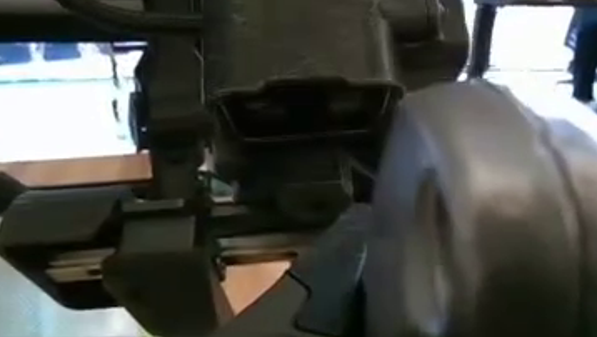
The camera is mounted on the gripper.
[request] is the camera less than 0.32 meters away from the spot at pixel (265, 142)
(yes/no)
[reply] Yes
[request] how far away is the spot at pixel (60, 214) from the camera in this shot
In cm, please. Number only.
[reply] 18.5
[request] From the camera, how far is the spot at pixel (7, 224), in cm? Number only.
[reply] 18.3
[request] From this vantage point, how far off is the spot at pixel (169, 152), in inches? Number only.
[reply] 22.1
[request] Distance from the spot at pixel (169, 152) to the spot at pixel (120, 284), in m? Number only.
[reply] 0.395
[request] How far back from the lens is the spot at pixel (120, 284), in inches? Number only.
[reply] 7.0
